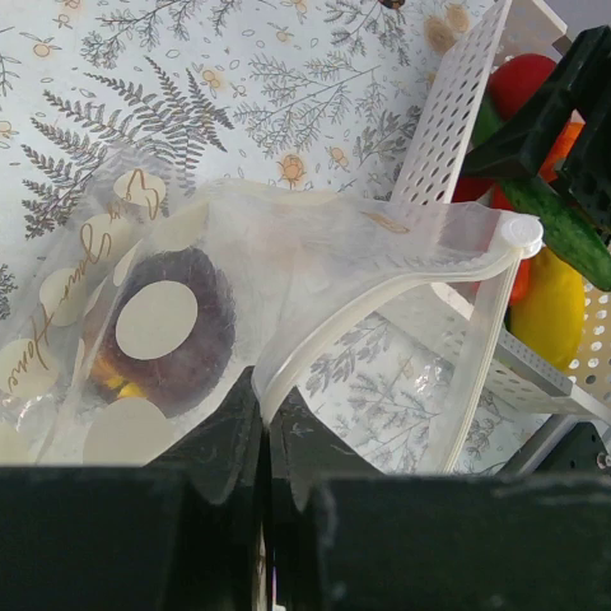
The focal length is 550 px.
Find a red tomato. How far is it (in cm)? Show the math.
Pixel: (516, 79)
Endpoints: (494, 103), (542, 56)
Span in pixels = √((542 - 494)² + (103 - 56)²) = 67 px
Real span ≈ 5.4 cm
Distance from the camera = focal length · real span / span in pixels = 550 · 5.4 / 67 = 44.3 cm
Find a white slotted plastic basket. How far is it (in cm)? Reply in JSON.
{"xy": [523, 381], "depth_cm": 37.4}
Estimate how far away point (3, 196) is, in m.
0.292
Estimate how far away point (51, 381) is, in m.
0.279
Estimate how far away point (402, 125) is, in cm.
45.4
